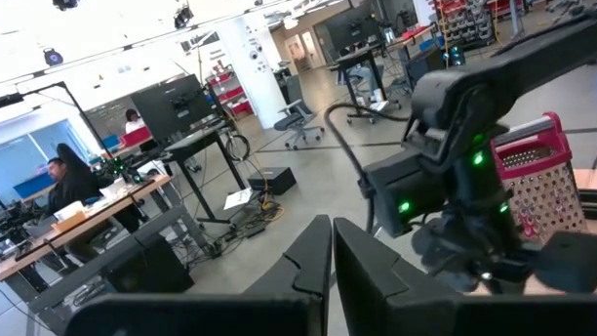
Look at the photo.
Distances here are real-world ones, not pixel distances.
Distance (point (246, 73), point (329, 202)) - 11 ft
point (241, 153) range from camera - 12 ft
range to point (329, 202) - 10 ft
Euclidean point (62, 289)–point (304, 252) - 10 ft
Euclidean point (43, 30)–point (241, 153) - 10 ft
